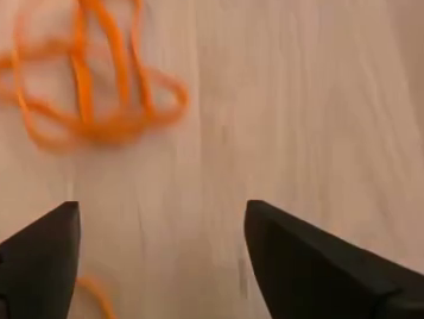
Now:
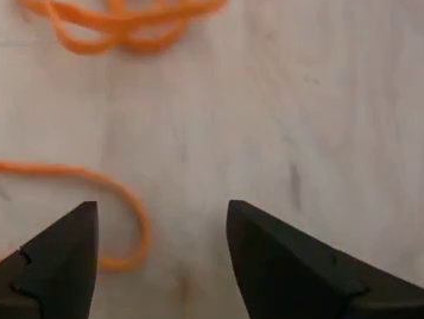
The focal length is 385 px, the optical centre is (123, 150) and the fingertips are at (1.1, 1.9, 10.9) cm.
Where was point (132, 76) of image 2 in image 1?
[97, 168]
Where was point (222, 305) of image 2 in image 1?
out of view
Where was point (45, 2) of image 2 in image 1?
[19, 96]
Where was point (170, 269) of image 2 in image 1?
out of view
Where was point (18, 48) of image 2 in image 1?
out of view
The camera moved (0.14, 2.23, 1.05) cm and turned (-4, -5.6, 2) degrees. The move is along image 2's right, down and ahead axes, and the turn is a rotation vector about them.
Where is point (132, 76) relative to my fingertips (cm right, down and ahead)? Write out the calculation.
In image 1: (97, 168)
Lens distortion: small
Corrected for the turn = (97, 168) rotated by (4, 5.6, -2) degrees = (135, 141)
Parallax in y = 141 - 76 = 65 px
Pixels from centre = 141 - 150 = -9 px
Depth = (focal length × move down - pixels from centre × move ahead) / parallax = (385 × 2.23 - (-9) × 1.05) / 65 = (858.55 - (-9.45)) / 65 = 868 / 65 = 13.4 cm
Right of the camera = (x - centre x) × depth / focal length = (132 - 123) × 13.4 / 385 = 0.3 cm
Down from the camera = (y - centre y) × depth / focal length = (76 - 150) × 13.4 / 385 = -2.6 cm
From the fingertips = (right, down, depth) - fingertips = (0.3, -2.6, 13.4) - (1.1, 1.9, 10.9) = (-0.8, -4.5, 2.5) cm
Is that point where the fingertips would close? no
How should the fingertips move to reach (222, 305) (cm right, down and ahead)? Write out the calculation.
In image 1: out of view, so can't triangulate
Estimated depth ≈ 11.1 cm
Right of the camera = (x - centre x) × depth / focal length = (222 - 123) × 11.1 / 385 = 2.9 cm
Down from the camera = (y - centre y) × depth / focal length = (305 - 150) × 11.1 / 385 = 4.5 cm
From the fingertips = (right, down, depth) - fingertips = (2.9, 4.5, 11.1) - (1.1, 1.9, 10.9) = (1.8, 2.6, 0.2) cm
Is that point where the fingertips would close? no
